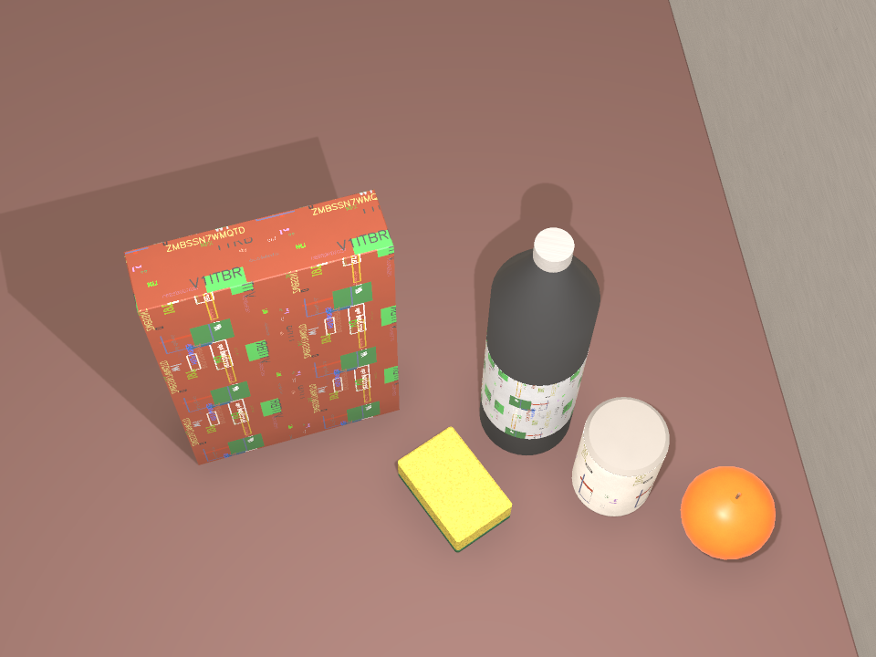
I want to know how far the bottle near (537, 344) is from the camera. Roughly is fine.
Answer:
1.05 m
Which is more close to camera, the sponge near (454, 489) or point (415, 106)?
Answer:
the sponge near (454, 489)
How far apart, point to point, are the can near (620, 455) and the box near (274, 324)? Roughly is fine.
Answer:
0.32 m
Along the viewing direction, how far away is the box near (274, 324)? Roughly is fine.
Answer:
1.05 m
In this picture, how far from the camera is the can near (620, 455)? Roughly is fine.
Answer:
1.14 m
Point (365, 359) is how far from the camera? Roughly is fine.
Answer:
1.16 m
Is point (583, 294) at less than 2.2 m from the camera? Return a boolean.
Answer:
true
How much distance separates the camera from point (307, 376)? Roughly is fine.
Answer:
1.15 m
